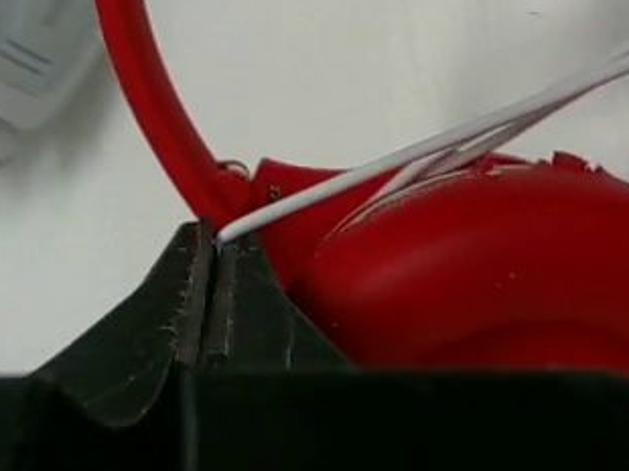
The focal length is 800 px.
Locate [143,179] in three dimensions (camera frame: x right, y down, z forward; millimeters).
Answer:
(-85, -28, 387)

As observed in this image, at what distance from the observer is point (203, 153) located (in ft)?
0.484

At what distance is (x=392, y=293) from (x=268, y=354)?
0.042 m

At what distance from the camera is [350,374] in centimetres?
3.6

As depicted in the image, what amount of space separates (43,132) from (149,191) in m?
0.080

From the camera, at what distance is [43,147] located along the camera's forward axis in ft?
1.369

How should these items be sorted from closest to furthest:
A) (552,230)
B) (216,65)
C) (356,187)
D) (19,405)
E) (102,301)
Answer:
(19,405) → (552,230) → (356,187) → (216,65) → (102,301)

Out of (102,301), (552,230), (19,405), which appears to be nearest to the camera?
(19,405)

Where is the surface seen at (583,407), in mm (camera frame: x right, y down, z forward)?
(11, 7, 36)

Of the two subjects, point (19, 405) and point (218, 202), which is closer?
point (19, 405)

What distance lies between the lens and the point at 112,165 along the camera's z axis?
1.295 ft

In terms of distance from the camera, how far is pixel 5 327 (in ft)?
1.424

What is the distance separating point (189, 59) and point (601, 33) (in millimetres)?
184

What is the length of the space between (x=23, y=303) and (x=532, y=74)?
0.288m

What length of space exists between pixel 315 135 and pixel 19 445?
31.0cm

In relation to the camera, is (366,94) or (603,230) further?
(366,94)

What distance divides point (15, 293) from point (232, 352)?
37.5cm

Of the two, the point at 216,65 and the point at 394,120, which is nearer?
the point at 394,120

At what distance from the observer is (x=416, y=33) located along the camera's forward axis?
1.050ft

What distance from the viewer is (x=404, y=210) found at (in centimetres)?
13.3

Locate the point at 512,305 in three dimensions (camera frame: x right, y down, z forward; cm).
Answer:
(3.1, 1.1, 12.8)

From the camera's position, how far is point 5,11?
1.073 ft

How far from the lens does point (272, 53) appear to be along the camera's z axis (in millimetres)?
351
